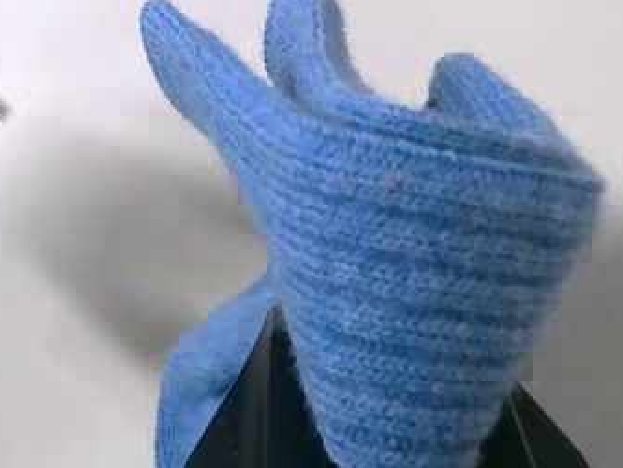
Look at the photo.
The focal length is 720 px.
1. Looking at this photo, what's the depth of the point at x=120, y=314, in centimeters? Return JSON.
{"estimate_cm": 25}
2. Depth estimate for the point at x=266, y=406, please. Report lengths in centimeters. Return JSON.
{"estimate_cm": 7}
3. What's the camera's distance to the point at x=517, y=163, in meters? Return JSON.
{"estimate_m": 0.06}
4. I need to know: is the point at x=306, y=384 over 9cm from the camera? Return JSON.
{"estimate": false}
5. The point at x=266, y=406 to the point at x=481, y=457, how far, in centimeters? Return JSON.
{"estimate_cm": 2}
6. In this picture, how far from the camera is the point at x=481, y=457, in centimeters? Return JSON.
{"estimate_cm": 6}
